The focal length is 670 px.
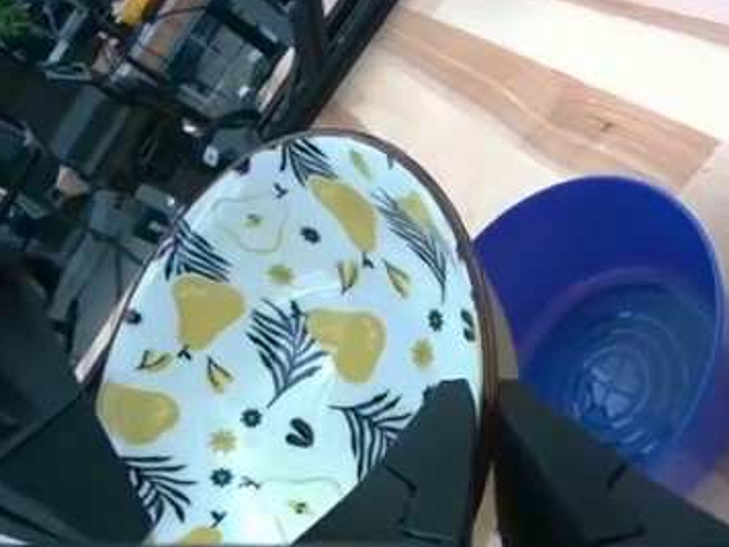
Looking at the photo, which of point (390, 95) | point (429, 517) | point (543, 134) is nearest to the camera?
point (429, 517)

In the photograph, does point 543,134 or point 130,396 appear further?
point 543,134

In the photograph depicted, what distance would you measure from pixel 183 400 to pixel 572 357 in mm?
148

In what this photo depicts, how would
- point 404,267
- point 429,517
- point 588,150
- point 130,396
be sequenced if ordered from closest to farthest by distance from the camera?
point 429,517
point 404,267
point 130,396
point 588,150

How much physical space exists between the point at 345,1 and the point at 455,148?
0.27m

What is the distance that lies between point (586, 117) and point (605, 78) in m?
0.02

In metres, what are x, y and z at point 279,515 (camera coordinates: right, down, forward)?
(-0.021, 0.062, 0.170)

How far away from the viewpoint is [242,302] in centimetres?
18.6

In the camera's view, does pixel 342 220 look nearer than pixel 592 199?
Yes

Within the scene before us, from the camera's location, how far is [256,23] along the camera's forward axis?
225.6cm

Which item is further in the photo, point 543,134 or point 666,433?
point 543,134

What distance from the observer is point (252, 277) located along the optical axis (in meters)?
0.18

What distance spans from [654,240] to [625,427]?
66 mm

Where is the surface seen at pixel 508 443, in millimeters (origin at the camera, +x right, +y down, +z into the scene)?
(19, 22, 85)

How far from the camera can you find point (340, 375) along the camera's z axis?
172 millimetres

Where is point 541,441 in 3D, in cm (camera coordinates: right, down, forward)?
(2.2, 2.1, 7.9)

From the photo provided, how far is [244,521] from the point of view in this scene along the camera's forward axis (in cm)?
17.2

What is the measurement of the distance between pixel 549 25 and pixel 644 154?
0.13 m

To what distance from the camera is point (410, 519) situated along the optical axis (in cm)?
6.1

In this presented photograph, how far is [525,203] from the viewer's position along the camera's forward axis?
9.50 inches

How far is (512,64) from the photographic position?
1.249ft

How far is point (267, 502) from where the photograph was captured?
0.17m
